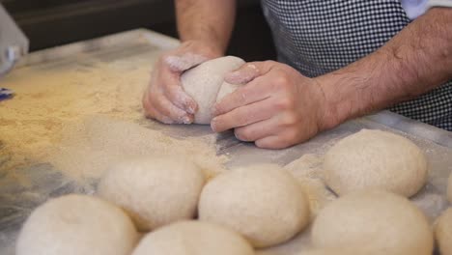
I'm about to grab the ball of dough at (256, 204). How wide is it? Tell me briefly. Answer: The physical width of the ball of dough at (256, 204) comes out to 4.7 inches.
